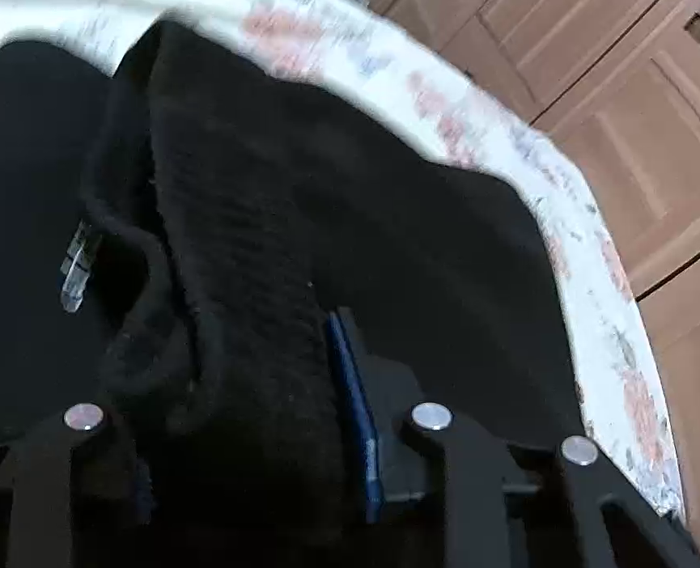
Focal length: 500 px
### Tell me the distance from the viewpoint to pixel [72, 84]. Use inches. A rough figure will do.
7 in.

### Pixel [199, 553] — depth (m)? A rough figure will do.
Around 0.10 m.

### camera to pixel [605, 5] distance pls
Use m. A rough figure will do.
It's about 0.74 m away.

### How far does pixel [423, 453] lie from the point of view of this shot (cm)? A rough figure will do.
Its depth is about 8 cm.

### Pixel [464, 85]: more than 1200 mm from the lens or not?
No

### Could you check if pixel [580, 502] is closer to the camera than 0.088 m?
Yes

